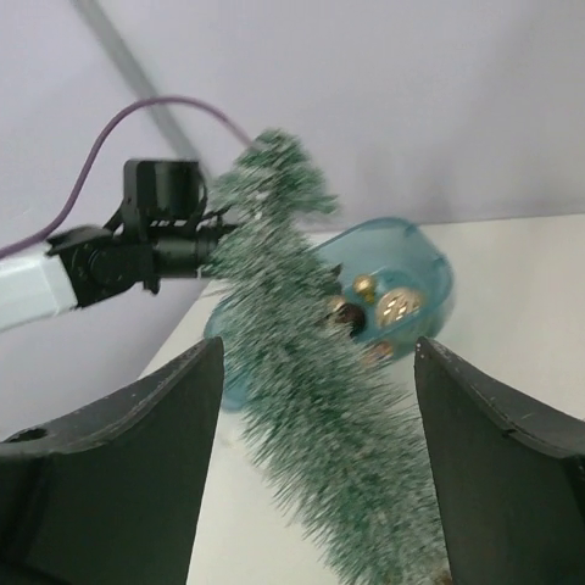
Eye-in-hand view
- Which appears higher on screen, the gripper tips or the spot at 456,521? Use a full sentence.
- In the picture, the gripper tips appear higher than the spot at 456,521.
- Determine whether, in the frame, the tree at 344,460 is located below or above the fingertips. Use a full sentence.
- The tree at 344,460 appears below the fingertips in the frame.
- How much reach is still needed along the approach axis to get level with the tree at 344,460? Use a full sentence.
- Counting only the direction the gripper points, the tree at 344,460 is ahead of the jaw tips by 36 mm.
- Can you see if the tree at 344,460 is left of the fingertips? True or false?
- false
